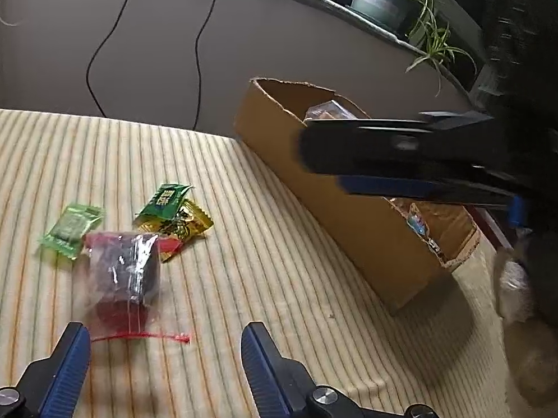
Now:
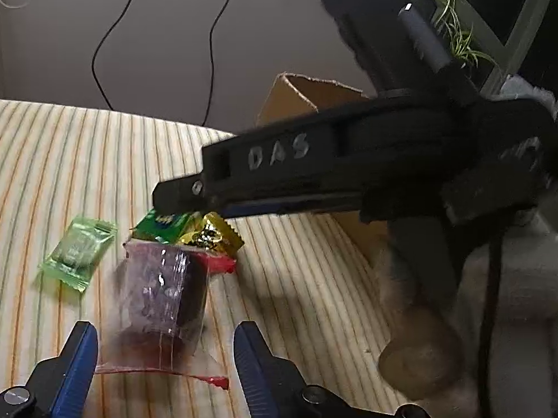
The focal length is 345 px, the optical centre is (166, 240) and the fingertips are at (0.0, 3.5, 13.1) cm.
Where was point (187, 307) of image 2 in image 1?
[147, 279]
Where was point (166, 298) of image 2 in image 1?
[128, 273]
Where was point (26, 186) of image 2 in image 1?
[29, 178]
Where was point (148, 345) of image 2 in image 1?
[117, 315]
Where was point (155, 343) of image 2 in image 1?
[124, 312]
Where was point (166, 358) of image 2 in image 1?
[134, 323]
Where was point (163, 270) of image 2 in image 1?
[122, 252]
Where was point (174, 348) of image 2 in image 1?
[140, 314]
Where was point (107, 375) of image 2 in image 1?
[93, 344]
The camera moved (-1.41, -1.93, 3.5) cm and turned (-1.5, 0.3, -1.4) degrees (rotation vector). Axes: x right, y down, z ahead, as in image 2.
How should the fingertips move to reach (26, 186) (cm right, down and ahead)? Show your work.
Match in image 1: (29, 178)
Lens distortion: too large to triangulate
Estimated depth ~ 18.7 cm
Right of the camera ~ -8.1 cm
Down from the camera ~ -3.2 cm
Offset = (right, down, depth) - fingertips = (-8.1, -3.2, 18.7) - (0.0, 3.5, 13.1) = (-8.1, -6.7, 5.6) cm
Would closing now pinch that exact spot? no
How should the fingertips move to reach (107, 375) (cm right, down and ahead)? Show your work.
Match in image 1: (93, 344)
Lens distortion: too large to triangulate
Estimated depth ~ 13.3 cm
Right of the camera ~ -2.4 cm
Down from the camera ~ 5.6 cm
Offset = (right, down, depth) - fingertips = (-2.4, 5.6, 13.3) - (0.0, 3.5, 13.1) = (-2.4, 2.1, 0.2) cm
Would closing now pinch that exact spot? no
